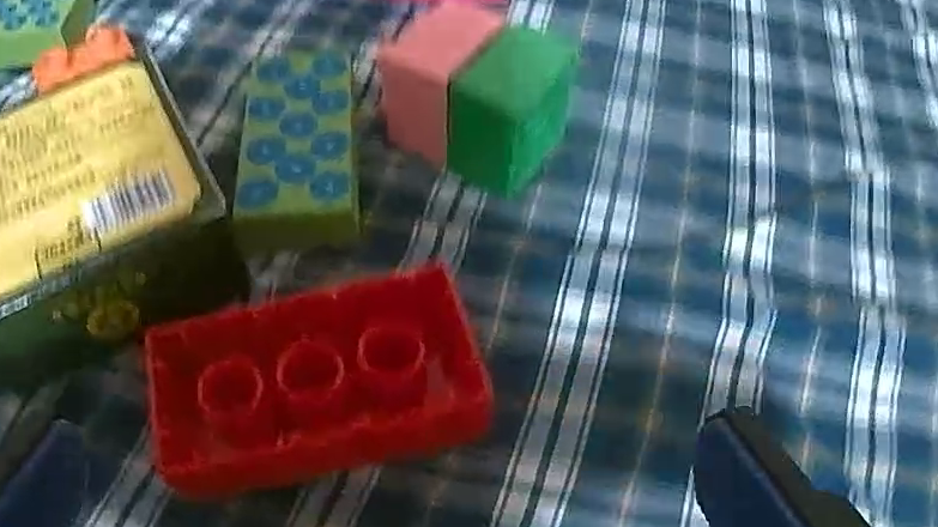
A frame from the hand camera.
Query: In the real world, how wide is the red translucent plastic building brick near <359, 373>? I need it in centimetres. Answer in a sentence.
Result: The width of the red translucent plastic building brick near <359, 373> is 4 cm.
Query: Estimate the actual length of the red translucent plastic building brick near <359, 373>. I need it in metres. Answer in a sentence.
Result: In the real world, the longest dimension of the red translucent plastic building brick near <359, 373> is about 0.06 m.
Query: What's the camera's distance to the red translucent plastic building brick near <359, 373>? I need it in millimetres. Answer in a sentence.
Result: From the lens, the red translucent plastic building brick near <359, 373> is about 135 mm away.
